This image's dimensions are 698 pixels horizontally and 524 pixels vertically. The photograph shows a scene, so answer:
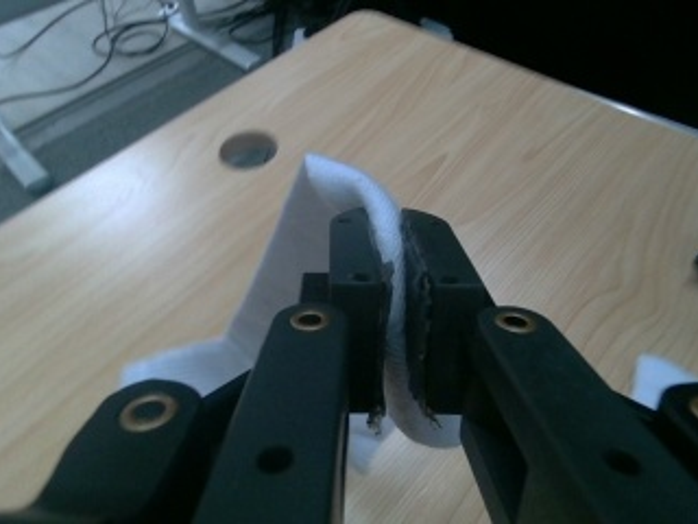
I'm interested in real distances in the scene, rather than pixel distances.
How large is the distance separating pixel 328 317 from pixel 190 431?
0.028m

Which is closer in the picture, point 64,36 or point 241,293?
point 241,293

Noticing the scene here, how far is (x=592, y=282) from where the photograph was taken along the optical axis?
0.308m

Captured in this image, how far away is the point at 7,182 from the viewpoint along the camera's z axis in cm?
129.5

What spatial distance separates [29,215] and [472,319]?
383 mm

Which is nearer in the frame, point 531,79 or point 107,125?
point 531,79

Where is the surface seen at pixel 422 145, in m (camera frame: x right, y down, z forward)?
(0.061, -0.097, 0.395)

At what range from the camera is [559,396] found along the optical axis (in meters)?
0.061

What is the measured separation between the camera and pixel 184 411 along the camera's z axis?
0.062 m

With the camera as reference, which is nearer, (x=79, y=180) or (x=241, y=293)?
(x=241, y=293)

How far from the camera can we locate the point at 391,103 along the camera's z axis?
0.430 meters

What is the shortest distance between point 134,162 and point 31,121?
1.395m

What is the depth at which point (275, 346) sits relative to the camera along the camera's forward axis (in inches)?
2.81

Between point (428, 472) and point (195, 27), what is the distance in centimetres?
187.3

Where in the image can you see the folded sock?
(297, 249)

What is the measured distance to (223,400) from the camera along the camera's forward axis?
72 millimetres

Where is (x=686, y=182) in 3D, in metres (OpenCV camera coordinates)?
(0.261, -0.062, 0.361)

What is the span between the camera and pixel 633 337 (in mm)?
284
